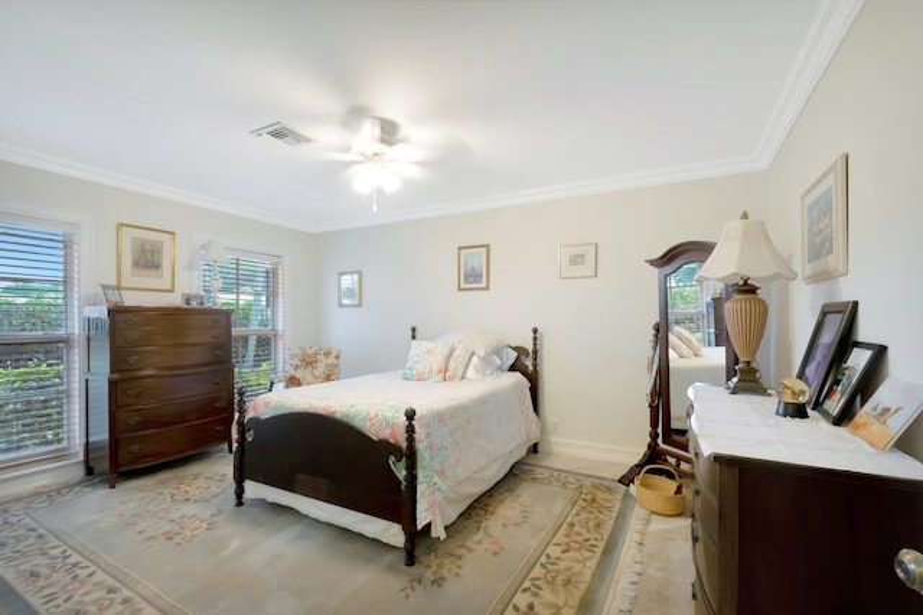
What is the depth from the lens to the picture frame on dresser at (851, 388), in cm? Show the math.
Edges: (872, 343), (827, 421)
Real span parallel to the image plane ≈ 29.6 cm
Span in pixels = √((872 − 827)² + (421 − 343)²) = 90 px
Focal length ≈ 410 px
Depth = focal length × real span / span in pixels = 410 × 29.6 / 90 = 134.8 cm
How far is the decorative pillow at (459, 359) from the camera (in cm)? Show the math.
Edges: (466, 343), (451, 381)
Real span parallel to the image plane ≈ 33.6 cm
Span in pixels = √((466 − 451)² + (381 − 343)²) = 41 px
Depth = focal length × real span / span in pixels = 410 × 33.6 / 41 = 336.0 cm
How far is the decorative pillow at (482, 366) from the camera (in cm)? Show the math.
Edges: (467, 366), (500, 366)
Real span parallel to the image plane ≈ 27.4 cm
Span in pixels = 500 − 467 = 33 px
Depth = focal length × real span / span in pixels = 410 × 27.4 / 33 = 340.4 cm
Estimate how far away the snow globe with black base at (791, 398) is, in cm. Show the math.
Edges: (793, 378), (793, 418)
Real span parallel to the image plane ≈ 14.1 cm
Span in pixels = 418 − 378 = 40 px
Depth = focal length × real span / span in pixels = 410 × 14.1 / 40 = 144.5 cm
